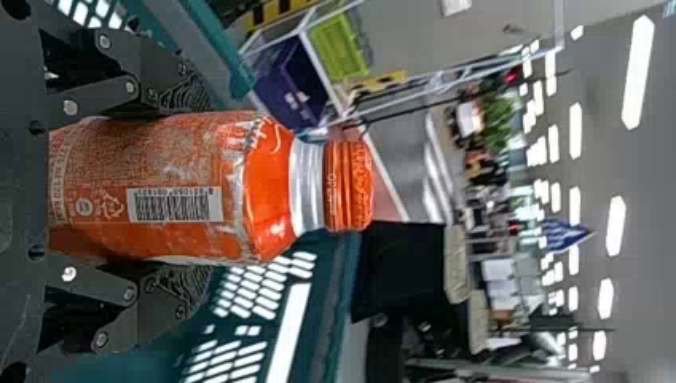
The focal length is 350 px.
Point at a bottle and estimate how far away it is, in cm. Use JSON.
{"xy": [198, 189], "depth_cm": 12.8}
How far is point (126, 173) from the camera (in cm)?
13.5
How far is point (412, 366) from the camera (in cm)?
272.0
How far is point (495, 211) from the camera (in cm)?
532.8
